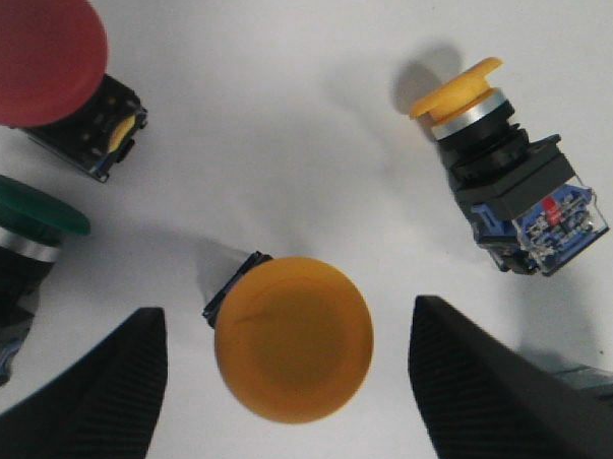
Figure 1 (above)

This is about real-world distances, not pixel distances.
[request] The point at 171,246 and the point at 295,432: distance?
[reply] About 8.6 cm
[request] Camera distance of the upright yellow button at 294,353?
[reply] About 12.0 cm
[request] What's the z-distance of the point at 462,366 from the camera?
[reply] About 9.3 cm
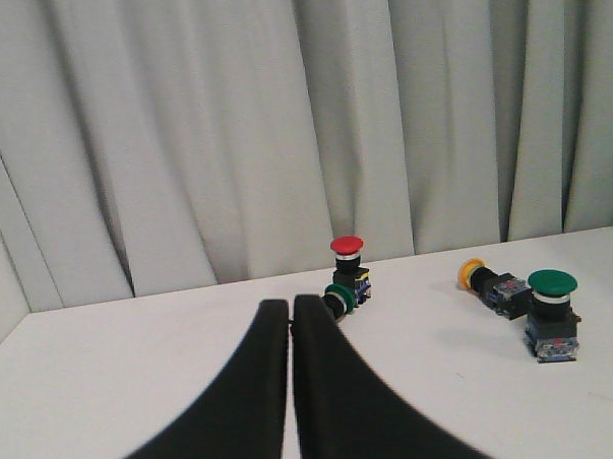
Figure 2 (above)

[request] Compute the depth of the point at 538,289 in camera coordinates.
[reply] About 42.7 cm
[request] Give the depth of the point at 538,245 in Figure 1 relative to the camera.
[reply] About 18.6 cm
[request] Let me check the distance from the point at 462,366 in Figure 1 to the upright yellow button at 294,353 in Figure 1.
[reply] About 4.2 cm
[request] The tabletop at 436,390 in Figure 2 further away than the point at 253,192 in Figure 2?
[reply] Nope
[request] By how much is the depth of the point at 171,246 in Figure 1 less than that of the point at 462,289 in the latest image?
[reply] 38.4 cm
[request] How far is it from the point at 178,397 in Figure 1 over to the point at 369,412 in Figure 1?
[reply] About 7.4 cm
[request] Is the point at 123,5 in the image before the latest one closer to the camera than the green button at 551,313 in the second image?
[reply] Yep
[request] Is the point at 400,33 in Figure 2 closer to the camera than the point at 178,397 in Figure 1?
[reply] Nope
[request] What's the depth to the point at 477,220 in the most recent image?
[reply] About 67.1 cm
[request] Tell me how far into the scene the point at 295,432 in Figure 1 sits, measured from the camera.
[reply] About 19.7 cm
